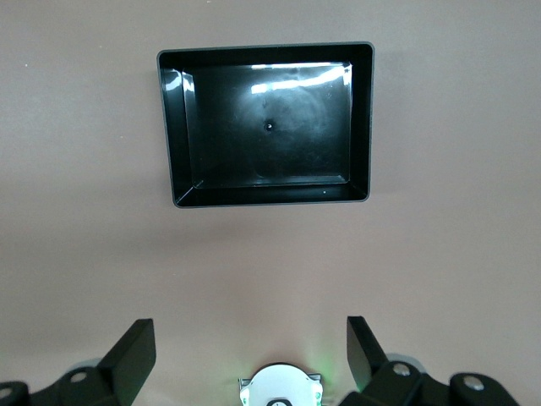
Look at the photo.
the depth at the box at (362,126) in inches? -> 21.6 in
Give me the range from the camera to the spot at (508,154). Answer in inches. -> 23.6 in
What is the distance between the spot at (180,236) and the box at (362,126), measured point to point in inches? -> 15.9 in
